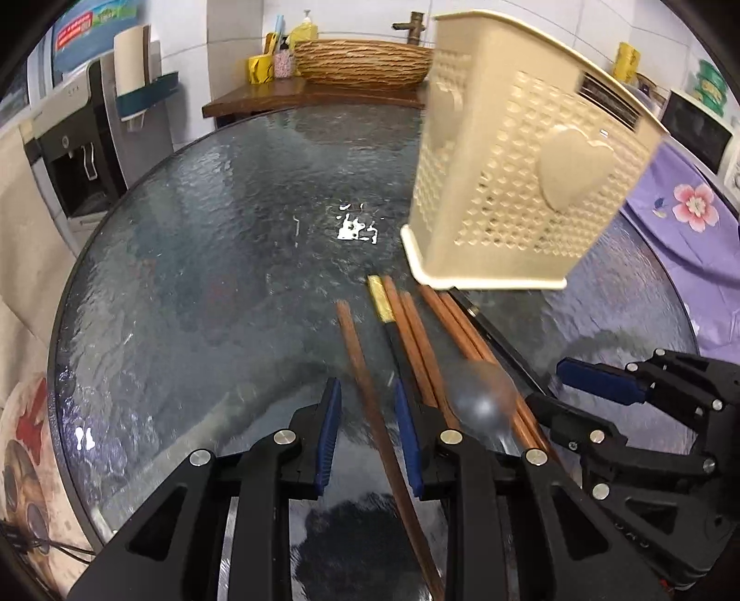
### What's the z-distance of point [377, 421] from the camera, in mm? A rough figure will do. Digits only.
125

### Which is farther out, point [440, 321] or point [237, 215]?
point [237, 215]

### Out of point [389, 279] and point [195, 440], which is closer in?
point [195, 440]

